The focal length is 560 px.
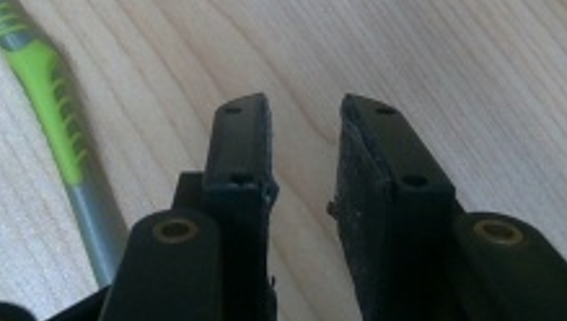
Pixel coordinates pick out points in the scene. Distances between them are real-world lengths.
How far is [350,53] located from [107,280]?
0.087m

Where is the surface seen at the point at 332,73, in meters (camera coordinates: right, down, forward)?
(0.013, -0.024, 0.154)

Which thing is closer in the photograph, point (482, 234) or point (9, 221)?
point (482, 234)

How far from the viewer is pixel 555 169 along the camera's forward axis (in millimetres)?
162

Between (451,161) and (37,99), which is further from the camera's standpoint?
(451,161)

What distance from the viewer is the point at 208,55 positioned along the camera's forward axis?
0.492 ft

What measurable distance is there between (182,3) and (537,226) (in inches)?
4.53

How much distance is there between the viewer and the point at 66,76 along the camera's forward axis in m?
0.145

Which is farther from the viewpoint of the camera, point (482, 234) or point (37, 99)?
point (37, 99)

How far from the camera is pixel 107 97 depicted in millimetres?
146

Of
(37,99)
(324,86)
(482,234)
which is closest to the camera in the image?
(482,234)

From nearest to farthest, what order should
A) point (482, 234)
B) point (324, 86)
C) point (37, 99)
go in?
point (482, 234) → point (37, 99) → point (324, 86)

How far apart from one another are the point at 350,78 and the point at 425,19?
0.028m

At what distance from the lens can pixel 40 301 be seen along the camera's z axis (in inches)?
5.58

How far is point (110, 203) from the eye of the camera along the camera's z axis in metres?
0.145

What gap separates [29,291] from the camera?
0.142m

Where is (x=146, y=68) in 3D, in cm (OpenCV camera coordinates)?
(-3.7, -2.5, 14.8)

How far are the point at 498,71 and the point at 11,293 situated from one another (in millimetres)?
144

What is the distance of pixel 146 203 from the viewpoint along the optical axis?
0.481 ft

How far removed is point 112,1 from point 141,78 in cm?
2.3

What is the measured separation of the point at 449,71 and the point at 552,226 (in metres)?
0.051

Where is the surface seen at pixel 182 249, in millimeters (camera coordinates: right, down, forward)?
(-12, 11, 69)

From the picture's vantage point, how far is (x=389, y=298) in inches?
3.19
